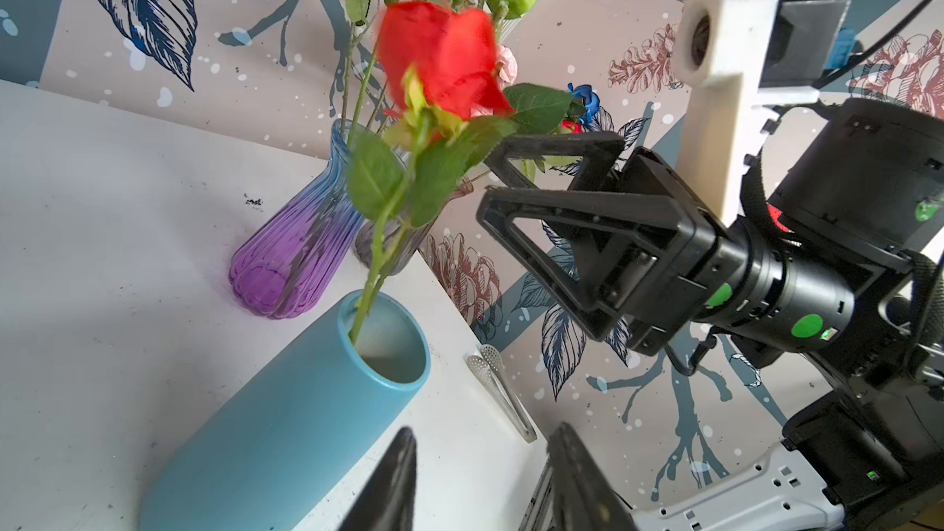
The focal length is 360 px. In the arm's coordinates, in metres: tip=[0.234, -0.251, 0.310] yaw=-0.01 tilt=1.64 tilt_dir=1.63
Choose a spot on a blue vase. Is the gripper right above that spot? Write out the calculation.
Blue vase: at (281, 422)
Where the gripper would land: below the image
Error right in the image ≈ -0.024 m
Error up in the image ≈ 0.087 m
Image right, in the arm's axes = (cos(yaw), sin(yaw)) = (cos(-0.01), sin(-0.01)) = (1.000, -0.010)
Image up, in the arm's axes = (-sin(yaw), cos(yaw)) = (0.010, 1.000)
Move = error right × image right + error up × image up = -0.024 × (1.000, -0.010) + 0.087 × (0.010, 1.000) = (-0.023, 0.087) m
Goal = tip + move = (0.234, -0.251) + (-0.023, 0.087) = (0.211, -0.164) m
Distance to move = √((-0.023)² + 0.087²) = 0.090 m
Lined up (within 0.02 m)? 0.090 ≥ 0.02, so no
